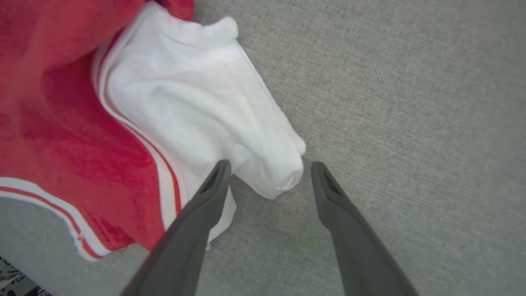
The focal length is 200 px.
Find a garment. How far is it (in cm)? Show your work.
Location: (179, 84)
Endpoints: (144, 138), (257, 73)
Size in the image = sqrt((257 - 144)**2 + (138 - 73)**2) = 130 px
True size ~ 7.4 cm
Depth = focal length * true size / size in the image = 200 * 7.4 / 130 = 11.4 cm
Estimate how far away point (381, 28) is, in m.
0.119
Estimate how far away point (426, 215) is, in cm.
11.3
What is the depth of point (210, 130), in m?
0.110
